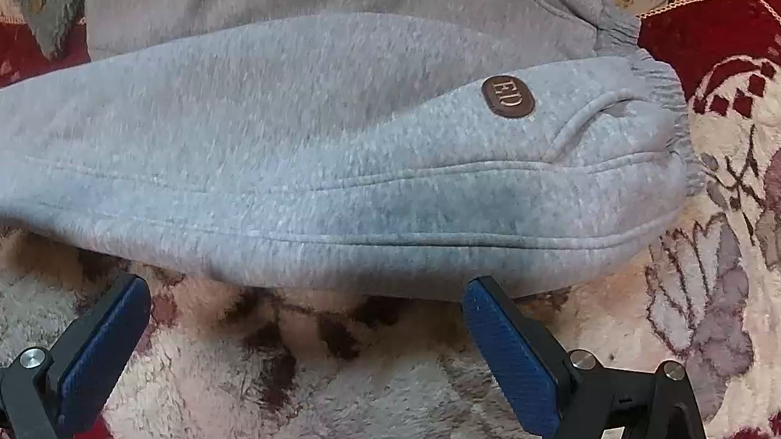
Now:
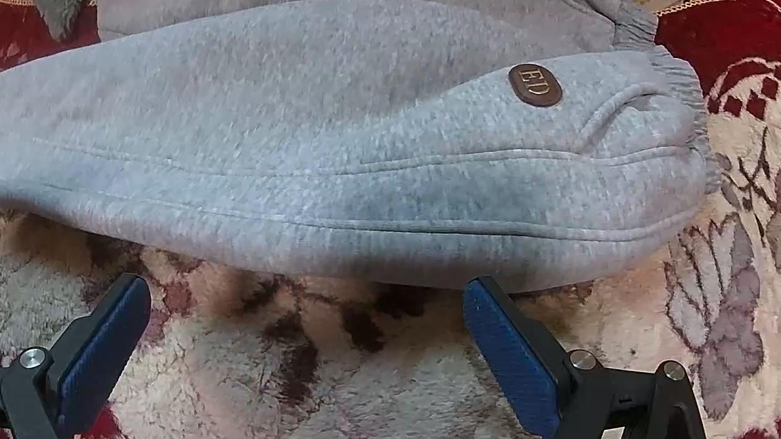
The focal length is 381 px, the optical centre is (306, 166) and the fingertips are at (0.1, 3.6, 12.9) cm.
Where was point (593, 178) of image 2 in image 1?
[565, 187]
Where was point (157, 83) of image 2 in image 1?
[143, 102]
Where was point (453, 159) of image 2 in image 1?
[424, 173]
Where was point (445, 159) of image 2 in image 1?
[416, 173]
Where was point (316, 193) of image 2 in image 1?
[291, 208]
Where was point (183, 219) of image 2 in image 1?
[166, 235]
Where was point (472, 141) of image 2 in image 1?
[443, 154]
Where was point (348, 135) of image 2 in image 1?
[325, 151]
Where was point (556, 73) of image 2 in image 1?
[529, 84]
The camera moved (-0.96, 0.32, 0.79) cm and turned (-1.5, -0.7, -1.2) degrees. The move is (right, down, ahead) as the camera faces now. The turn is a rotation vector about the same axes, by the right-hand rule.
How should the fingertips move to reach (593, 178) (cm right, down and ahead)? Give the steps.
Match in image 1: (565, 187)
Lens distortion: too large to triangulate
Depth ≈ 13.9 cm
Right of the camera ≈ 13.3 cm
Down from the camera ≈ 0.5 cm
Offset = (right, down, depth) - fingertips = (13.3, 0.5, 13.9) - (0.1, 3.6, 12.9) = (13.2, -3.1, 1.0) cm
Would the fingertips close on that exact spot? no
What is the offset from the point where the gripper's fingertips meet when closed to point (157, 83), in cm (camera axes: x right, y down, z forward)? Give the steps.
Match in image 1: (143, 102)
Lens distortion: small
With the camera's turn undone = (143, 102) rotated by (1.5, 0.7, 1.2) degrees = (149, 89)
Disparity in x = 149 - 157 = -8 px, too small to triangulate
Depth ≈ 24.4 cm
Right of the camera ≈ -10.3 cm
Down from the camera ≈ -5.8 cm
Offset = (right, down, depth) - fingertips = (-10.3, -5.8, 24.4) - (0.1, 3.6, 12.9) = (-10.4, -9.4, 11.5) cm
Would the fingertips close on that exact spot? no
